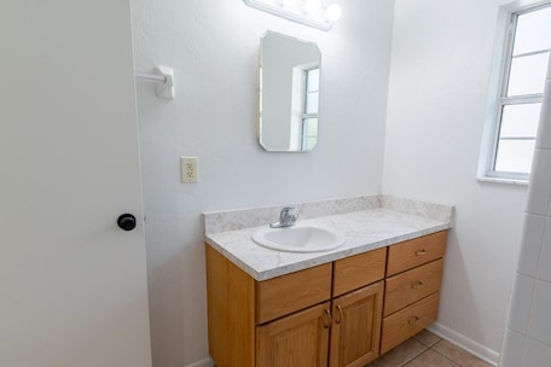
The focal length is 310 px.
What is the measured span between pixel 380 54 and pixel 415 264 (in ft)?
4.51

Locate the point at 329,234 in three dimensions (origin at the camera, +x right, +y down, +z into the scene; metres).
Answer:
(0.29, 0.27, 1.58)

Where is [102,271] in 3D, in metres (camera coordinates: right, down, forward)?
(-0.67, 0.34, 1.24)

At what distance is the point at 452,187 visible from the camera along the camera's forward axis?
1.79 metres

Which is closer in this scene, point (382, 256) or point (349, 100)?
point (382, 256)

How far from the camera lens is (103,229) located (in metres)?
1.22

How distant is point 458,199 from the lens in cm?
177

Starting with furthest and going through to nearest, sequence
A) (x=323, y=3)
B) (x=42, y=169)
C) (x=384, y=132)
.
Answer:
(x=384, y=132)
(x=323, y=3)
(x=42, y=169)

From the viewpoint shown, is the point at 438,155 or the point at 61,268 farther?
the point at 438,155

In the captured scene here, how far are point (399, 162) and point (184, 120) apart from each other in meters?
1.42

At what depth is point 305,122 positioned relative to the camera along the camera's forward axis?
1.77 metres

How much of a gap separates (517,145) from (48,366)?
2.39m

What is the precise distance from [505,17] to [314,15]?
1018 millimetres

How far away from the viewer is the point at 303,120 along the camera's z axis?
5.80 ft

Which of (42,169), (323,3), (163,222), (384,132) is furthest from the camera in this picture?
(384,132)

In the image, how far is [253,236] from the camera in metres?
1.49

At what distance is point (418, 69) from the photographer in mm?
1934

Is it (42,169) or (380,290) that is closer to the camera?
(42,169)

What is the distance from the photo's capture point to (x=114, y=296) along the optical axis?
1265 mm

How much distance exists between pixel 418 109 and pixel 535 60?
2.02 ft

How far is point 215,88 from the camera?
1.52 m

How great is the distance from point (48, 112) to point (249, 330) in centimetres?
104

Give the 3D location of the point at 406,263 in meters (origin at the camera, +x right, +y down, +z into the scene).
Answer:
(0.73, 0.44, 1.61)
